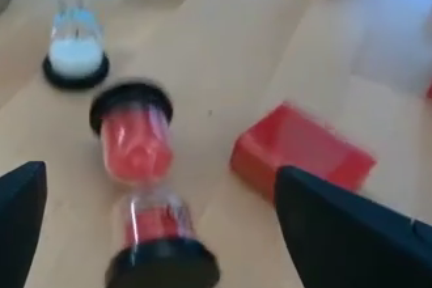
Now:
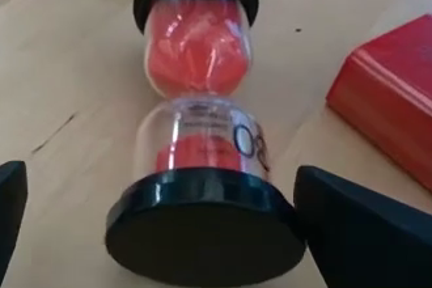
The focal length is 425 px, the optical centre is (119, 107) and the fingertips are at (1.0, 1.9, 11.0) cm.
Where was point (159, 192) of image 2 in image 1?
[134, 258]
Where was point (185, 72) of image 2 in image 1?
[133, 168]
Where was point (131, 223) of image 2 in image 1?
[121, 278]
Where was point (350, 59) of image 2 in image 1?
[238, 142]
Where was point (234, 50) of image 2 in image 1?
[161, 149]
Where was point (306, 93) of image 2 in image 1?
[216, 162]
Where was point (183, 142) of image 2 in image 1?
[141, 222]
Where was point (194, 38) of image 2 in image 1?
[135, 145]
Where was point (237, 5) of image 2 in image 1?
[160, 116]
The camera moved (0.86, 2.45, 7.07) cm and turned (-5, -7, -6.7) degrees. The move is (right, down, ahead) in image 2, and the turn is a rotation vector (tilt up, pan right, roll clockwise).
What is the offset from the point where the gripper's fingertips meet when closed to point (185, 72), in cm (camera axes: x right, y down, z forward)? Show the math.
In image 1: (133, 168)
Lens distortion: small
With the camera's turn undone = (133, 168) rotated by (5, 7, 6.7) degrees = (180, 135)
Shift in y = 135 − 72 = 63 px
Pixels from centre = 135 − 107 = 28 px
Depth = (focal length × move down − pixels from centre × move ahead) / shift = (425 × 2.45 − 28 × 7.07) / 63 = (1041.25 − 197.96) / 63 = 843.29 / 63 = 13.4 cm
Right of the camera = (x − centre x) × depth / focal length = (185 − 119) × 13.4 / 425 = 2.1 cm
Down from the camera = (y − centre y) × depth / focal length = (72 − 107) × 13.4 / 425 = -1.1 cm
From the fingertips = (right, down, depth) − fingertips = (2.1, -1.1, 13.4) − (1.0, 1.9, 11.0) = (1.1, -3.0, 2.4) cm
Between the fingers? no
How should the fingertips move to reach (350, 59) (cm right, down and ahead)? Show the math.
In image 1: (238, 142)
Lens distortion: small
With the camera's turn undone = (238, 142) rotated by (5, 7, 6.7) degrees = (292, 123)
Shift in y = 123 − 59 = 64 px
Pixels from centre = 123 − 107 = 16 px
Depth = (focal length × move down − pixels from centre × move ahead) / shift = (425 × 2.45 − 16 × 7.07) / 64 = (1041.25 − 113.12) / 64 = 928.13 / 64 = 14.5 cm
Right of the camera = (x − centre x) × depth / focal length = (350 − 119) × 14.5 / 425 = 7.9 cm
Down from the camera = (y − centre y) × depth / focal length = (59 − 107) × 14.5 / 425 = -1.6 cm
From the fingertips = (right, down, depth) − fingertips = (7.9, -1.6, 14.5) − (1.0, 1.9, 11.0) = (6.9, -3.5, 3.5) cm
Between the fingers? no
